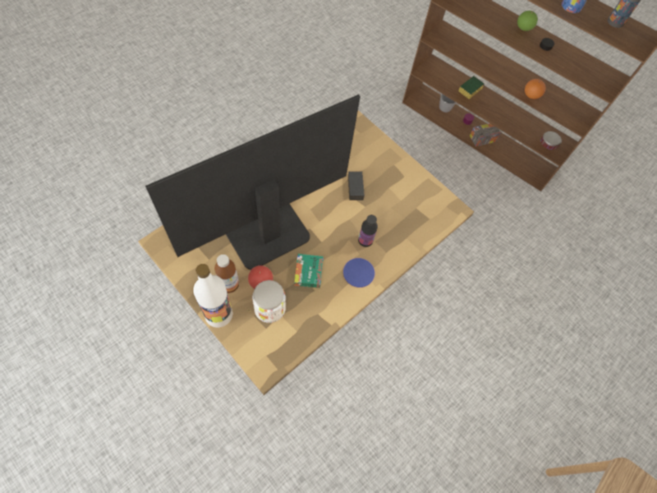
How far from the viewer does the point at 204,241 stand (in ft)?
4.419

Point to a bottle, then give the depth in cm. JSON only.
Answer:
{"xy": [227, 273], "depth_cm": 132.5}

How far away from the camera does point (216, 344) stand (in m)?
2.018

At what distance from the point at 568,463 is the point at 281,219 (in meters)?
1.433

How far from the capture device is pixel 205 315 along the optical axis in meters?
1.322

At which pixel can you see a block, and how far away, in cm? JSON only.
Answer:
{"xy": [356, 186], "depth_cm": 159.5}

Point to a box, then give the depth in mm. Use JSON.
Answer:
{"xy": [309, 270], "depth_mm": 1451}

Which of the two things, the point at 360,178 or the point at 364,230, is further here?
the point at 360,178

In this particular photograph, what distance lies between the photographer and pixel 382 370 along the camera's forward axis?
2016 millimetres

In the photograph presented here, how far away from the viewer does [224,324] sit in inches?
54.29

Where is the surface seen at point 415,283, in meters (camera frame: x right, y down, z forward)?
(0.378, 0.160, 2.201)

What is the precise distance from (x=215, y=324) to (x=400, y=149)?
33.15 inches

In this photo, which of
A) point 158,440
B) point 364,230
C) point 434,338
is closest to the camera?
point 364,230

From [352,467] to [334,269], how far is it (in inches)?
32.47

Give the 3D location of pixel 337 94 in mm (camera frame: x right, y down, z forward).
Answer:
(46, -801, 2665)

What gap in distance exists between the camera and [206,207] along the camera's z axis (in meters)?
1.223

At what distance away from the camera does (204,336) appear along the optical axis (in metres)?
2.030

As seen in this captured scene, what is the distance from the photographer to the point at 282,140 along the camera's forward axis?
117.2cm

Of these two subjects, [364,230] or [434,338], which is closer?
[364,230]

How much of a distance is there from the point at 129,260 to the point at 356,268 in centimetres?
114.6
